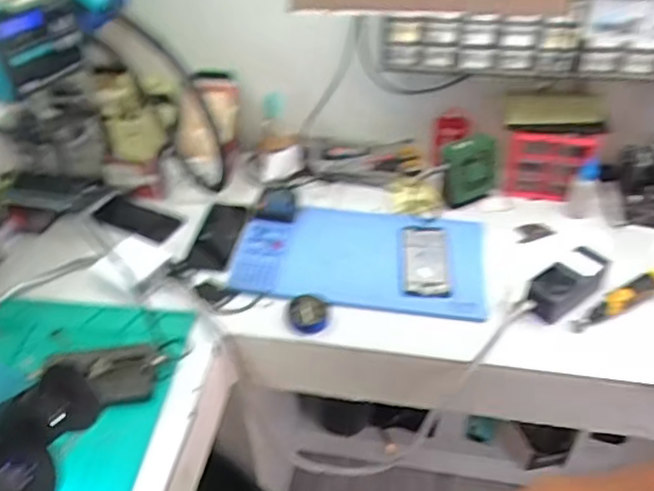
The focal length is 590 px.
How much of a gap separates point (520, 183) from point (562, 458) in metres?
0.692

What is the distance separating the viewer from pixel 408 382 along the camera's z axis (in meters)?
0.825

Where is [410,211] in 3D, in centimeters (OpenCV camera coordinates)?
(14.2, -5.7, 101.2)

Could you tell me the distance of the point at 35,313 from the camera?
32.69 inches

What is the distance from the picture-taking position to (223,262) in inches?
41.73

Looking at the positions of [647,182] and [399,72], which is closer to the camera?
[399,72]

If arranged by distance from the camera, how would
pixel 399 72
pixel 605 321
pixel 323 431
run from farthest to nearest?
pixel 323 431
pixel 399 72
pixel 605 321

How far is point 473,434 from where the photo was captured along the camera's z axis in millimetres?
1408

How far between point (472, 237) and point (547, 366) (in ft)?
0.873

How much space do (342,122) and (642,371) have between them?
0.626 meters

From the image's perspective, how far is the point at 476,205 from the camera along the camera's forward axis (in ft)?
3.373

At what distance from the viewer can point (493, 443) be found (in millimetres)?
1399

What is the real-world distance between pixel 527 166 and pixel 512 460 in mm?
744

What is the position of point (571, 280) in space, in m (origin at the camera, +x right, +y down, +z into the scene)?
(0.342, 0.050, 0.837)

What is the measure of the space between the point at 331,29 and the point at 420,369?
1.534 feet

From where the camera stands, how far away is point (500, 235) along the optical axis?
97.8 centimetres

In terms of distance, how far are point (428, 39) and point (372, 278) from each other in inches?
13.82

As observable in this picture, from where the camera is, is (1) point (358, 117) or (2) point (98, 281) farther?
(1) point (358, 117)

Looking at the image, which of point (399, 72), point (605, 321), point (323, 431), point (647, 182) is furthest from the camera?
point (323, 431)

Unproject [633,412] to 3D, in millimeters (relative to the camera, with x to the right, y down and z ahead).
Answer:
(402, 219, 786)

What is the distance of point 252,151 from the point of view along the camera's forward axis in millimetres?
1041

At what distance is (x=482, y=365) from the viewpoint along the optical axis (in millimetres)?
781

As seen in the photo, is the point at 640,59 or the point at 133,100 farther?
the point at 133,100
